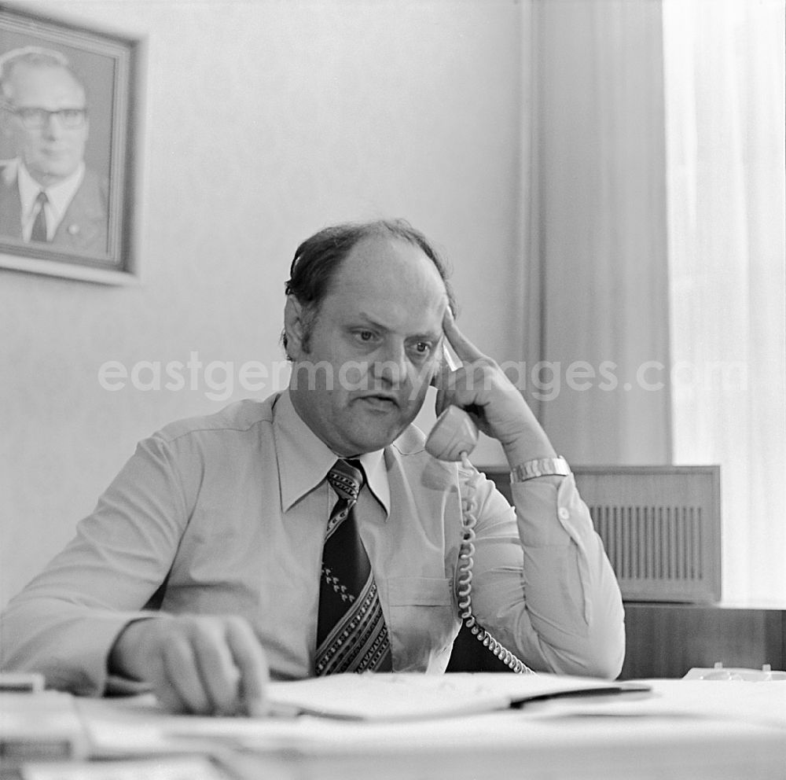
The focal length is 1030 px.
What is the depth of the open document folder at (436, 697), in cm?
86.6
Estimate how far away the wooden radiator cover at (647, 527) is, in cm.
220.5
